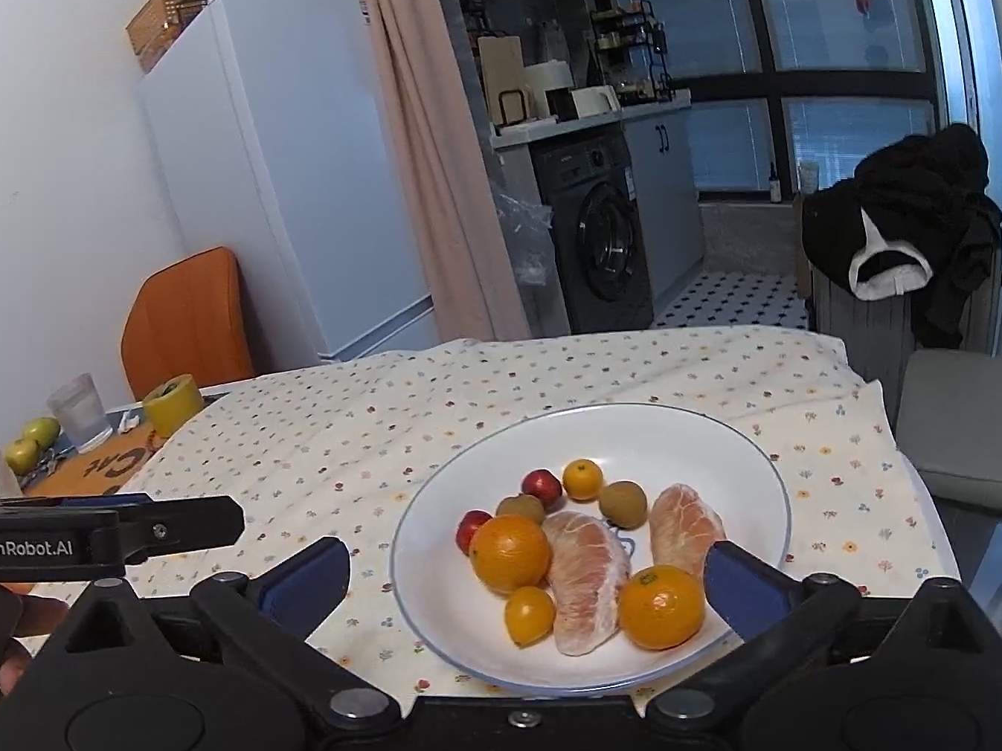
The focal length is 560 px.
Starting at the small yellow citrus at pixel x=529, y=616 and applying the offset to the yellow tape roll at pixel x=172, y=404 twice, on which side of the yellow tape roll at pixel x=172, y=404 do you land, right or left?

Left

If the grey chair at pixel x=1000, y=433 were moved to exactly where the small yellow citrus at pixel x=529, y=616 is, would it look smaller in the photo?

No

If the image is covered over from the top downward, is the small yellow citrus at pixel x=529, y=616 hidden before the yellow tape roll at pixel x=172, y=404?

No

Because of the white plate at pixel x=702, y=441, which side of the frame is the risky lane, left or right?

Right

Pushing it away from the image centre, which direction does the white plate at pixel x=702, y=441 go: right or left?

Right

